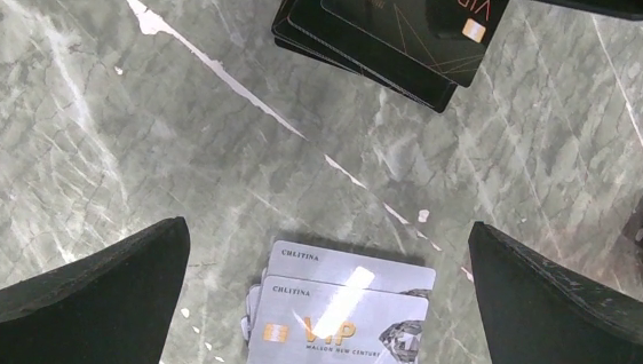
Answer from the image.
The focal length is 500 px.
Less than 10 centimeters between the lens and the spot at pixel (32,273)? no
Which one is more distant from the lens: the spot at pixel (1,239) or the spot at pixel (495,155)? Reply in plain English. The spot at pixel (495,155), I'd say.
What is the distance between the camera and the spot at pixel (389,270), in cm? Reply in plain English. It's roughly 24.8 centimeters from the lens.
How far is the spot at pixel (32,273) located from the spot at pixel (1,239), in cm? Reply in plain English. Approximately 1.9 centimeters.
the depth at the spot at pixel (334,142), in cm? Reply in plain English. Around 24.5 centimeters.
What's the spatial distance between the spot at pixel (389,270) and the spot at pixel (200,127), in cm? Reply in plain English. Best guess: 11.5 centimeters.
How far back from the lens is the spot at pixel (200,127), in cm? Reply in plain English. It's about 23.2 centimeters away.
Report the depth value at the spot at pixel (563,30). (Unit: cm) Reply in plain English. 26.2 centimeters or so.
